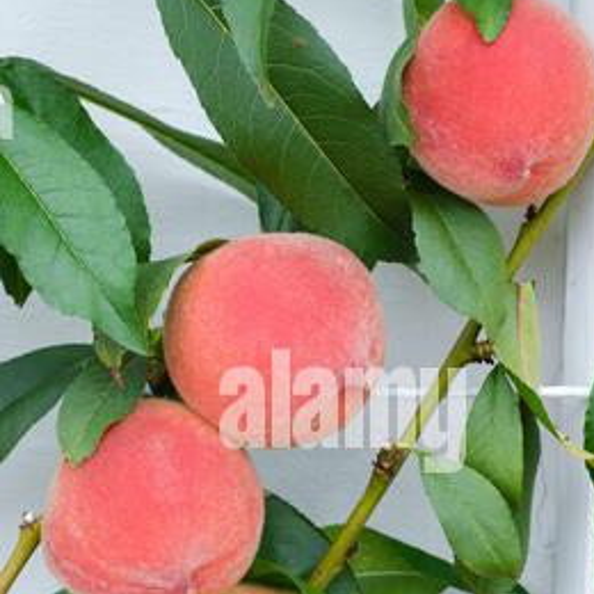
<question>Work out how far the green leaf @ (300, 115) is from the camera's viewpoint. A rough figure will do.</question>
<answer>That's 79 centimetres.</answer>
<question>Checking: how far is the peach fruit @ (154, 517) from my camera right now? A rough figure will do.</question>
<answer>76 centimetres or so.</answer>
